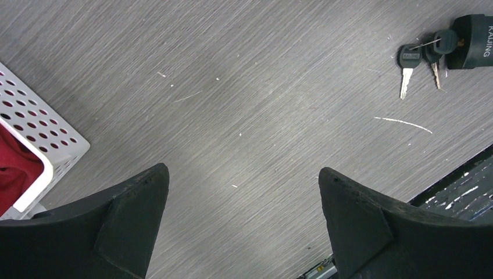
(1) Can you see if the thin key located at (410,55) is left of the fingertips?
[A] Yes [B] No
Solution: [B] No
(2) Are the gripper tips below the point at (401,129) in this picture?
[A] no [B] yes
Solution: [B] yes
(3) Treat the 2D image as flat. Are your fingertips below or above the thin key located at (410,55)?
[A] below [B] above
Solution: [A] below
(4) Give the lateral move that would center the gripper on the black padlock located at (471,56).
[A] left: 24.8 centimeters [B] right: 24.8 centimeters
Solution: [B] right: 24.8 centimeters
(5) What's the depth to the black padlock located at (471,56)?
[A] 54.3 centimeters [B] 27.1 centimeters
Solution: [B] 27.1 centimeters
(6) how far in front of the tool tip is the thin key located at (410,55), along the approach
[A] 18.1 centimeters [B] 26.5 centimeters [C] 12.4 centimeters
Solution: [A] 18.1 centimeters
